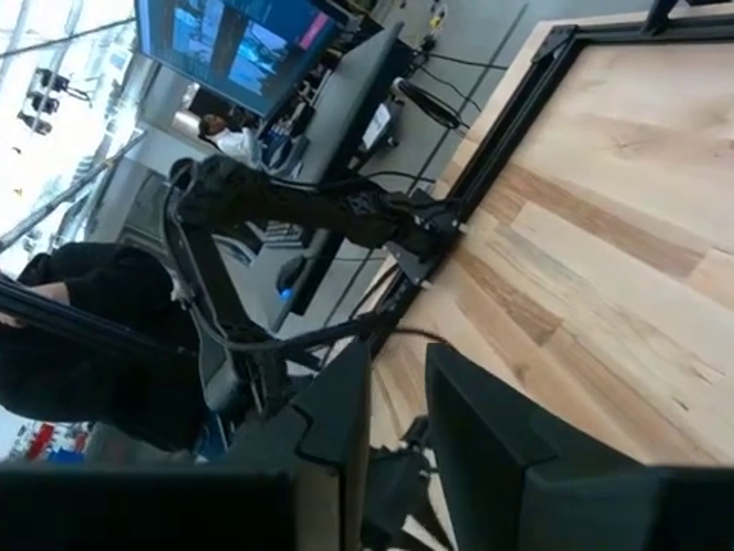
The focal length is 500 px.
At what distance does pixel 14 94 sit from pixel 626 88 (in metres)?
4.800

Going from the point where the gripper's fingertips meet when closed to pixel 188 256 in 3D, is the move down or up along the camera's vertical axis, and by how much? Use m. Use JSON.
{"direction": "up", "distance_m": 0.038}

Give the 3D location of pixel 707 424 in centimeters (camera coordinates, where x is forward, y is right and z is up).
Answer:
(37.9, 25.5, -11.2)

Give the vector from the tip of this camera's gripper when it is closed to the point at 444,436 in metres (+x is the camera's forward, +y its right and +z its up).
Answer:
(-0.018, 0.007, -0.011)

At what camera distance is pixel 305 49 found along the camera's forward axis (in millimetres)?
1084

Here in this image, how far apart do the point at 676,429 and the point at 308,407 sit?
0.421 metres

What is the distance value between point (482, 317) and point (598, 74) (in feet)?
1.171

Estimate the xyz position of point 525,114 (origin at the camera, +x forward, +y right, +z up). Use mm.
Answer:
(756, 238, 243)

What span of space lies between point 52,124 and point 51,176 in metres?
0.451

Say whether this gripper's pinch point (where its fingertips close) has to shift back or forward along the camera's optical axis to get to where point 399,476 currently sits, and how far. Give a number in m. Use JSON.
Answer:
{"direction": "forward", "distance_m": 0.285}

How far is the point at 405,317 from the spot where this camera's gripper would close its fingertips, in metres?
0.723

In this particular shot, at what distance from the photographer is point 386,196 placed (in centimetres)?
75.9

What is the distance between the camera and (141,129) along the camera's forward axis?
15.120ft

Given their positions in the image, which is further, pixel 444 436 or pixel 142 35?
pixel 142 35

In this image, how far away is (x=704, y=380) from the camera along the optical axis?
39.4 centimetres

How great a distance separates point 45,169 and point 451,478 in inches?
203.22

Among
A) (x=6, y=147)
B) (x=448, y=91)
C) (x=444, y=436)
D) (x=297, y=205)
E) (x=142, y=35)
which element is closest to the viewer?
(x=444, y=436)

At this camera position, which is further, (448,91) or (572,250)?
(448,91)

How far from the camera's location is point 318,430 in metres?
0.067

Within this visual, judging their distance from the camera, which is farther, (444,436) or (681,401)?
(681,401)

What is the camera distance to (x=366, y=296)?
3.226ft

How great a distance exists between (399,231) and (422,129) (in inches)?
107.26

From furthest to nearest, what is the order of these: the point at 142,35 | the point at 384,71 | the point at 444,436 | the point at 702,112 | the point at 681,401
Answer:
the point at 142,35 > the point at 384,71 > the point at 702,112 > the point at 681,401 > the point at 444,436

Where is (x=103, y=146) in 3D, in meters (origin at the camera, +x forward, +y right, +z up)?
(4.504, -2.440, 1.193)

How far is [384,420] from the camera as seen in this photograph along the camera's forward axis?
2.468ft

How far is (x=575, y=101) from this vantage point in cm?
68.6

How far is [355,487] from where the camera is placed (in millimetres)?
79
